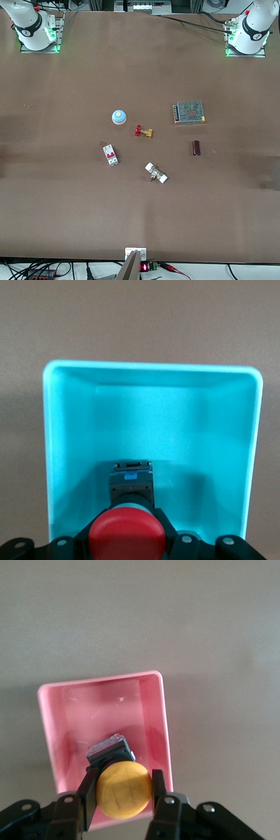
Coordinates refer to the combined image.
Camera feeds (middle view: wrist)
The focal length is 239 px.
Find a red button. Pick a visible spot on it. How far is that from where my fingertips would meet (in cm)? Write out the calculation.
Where the fingertips would meet: at (132, 520), depth ≈ 16.4 cm
Red button: at (127, 541), depth ≈ 11.9 cm
Forward = object depth - fingertip depth = 11.9 - 16.4 = -4.5 cm
Right of the fingertips ≈ 0.0 cm
Down from the fingertips ≈ -0.7 cm
Distance = sqrt(forward^2 + right^2 + down^2) = sqrt((-4.5)^2 + 0.0^2 + (-0.7)^2) = 4.6 cm
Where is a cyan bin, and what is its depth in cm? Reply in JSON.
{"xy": [72, 451], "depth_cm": 15.1}
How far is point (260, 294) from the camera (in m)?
0.174
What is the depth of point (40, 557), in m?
0.104
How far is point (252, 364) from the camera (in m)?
0.182
